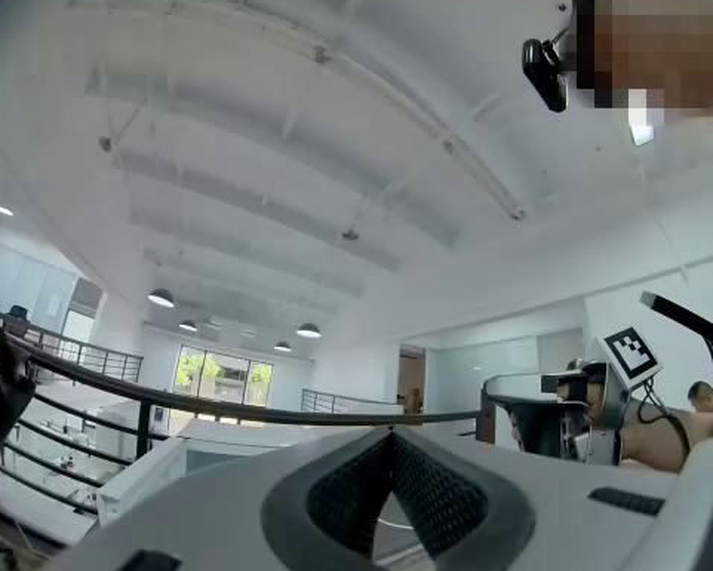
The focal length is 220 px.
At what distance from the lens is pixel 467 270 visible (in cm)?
321.1

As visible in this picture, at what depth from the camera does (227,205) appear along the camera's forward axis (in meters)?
3.708

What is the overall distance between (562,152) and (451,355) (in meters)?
4.712

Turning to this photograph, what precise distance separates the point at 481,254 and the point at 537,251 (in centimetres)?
86.0

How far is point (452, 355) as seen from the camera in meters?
5.028

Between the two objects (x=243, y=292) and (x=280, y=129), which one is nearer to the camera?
(x=280, y=129)

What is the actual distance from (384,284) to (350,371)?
2.563m

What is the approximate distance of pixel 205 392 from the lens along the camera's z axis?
240.29 inches

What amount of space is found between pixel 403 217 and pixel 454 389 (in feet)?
13.539

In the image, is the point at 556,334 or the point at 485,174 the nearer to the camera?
the point at 485,174

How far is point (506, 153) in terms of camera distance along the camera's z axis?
6.418 feet

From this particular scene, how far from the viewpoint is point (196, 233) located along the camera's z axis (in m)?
4.330

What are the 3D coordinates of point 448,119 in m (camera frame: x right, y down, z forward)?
(0.790, -1.581, 1.772)

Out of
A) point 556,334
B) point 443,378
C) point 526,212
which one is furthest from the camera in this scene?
point 443,378

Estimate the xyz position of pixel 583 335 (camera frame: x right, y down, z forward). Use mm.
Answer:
(3946, 783, 2695)

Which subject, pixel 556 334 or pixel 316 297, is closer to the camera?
pixel 556 334

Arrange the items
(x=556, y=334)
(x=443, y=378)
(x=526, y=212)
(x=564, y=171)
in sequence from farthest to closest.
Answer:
(x=443, y=378) > (x=556, y=334) > (x=526, y=212) > (x=564, y=171)

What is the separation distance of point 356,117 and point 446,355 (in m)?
5.190

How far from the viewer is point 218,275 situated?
17.965ft

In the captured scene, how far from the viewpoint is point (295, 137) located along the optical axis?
2486mm

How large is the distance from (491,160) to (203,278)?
247.06 inches

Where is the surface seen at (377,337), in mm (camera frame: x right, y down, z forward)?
(422, 1088, 4611)

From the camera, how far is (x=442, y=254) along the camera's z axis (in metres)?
3.761
